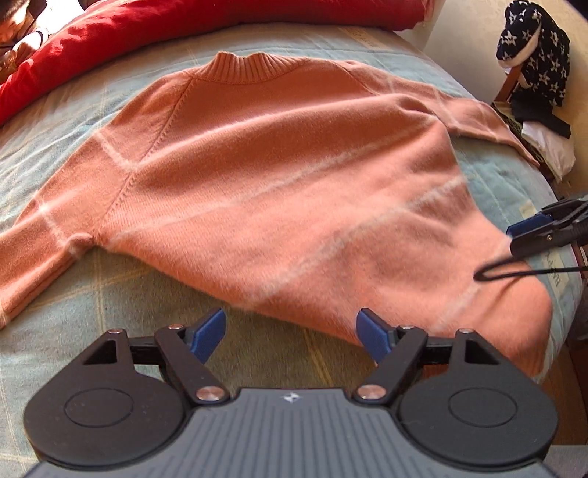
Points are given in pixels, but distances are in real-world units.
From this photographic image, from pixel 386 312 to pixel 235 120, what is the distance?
0.246 meters

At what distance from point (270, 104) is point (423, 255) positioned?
237 millimetres

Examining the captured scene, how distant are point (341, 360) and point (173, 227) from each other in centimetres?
15.7

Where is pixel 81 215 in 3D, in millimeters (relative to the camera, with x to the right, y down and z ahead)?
(-191, -31, 197)

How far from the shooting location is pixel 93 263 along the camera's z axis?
0.195 m

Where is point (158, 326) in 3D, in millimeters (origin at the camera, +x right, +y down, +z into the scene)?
(-99, 58, 185)

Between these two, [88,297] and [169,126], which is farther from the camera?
[169,126]

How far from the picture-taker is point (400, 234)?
193mm

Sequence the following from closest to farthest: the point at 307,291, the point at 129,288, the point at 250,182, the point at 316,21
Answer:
the point at 307,291
the point at 129,288
the point at 250,182
the point at 316,21

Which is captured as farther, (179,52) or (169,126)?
(179,52)

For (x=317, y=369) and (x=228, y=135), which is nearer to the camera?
(x=317, y=369)

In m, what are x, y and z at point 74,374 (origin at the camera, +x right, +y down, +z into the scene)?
(-0.063, 0.037, 0.055)

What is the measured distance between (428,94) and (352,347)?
43.9 centimetres

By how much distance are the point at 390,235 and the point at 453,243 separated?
0.062 meters

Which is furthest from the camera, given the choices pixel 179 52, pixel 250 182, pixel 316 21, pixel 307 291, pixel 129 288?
pixel 316 21

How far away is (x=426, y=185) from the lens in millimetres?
235

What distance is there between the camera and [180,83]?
0.262 metres

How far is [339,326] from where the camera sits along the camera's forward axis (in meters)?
0.157

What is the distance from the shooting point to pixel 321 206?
0.697 feet

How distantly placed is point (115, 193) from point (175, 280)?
0.339 feet

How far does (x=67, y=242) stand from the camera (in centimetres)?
18.1

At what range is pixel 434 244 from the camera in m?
0.193

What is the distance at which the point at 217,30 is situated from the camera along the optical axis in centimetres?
41.8
